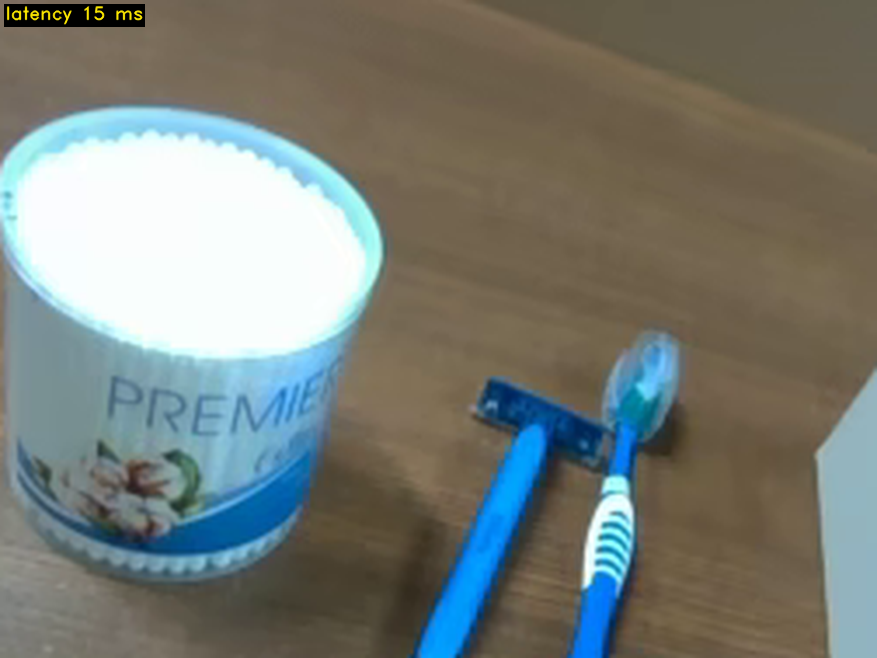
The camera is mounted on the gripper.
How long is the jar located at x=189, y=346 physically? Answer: Approximately 10.9 centimetres.
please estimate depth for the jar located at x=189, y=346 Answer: Roughly 22.2 centimetres from the viewpoint.
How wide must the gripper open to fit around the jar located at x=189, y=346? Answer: Probably around 7.0 centimetres.
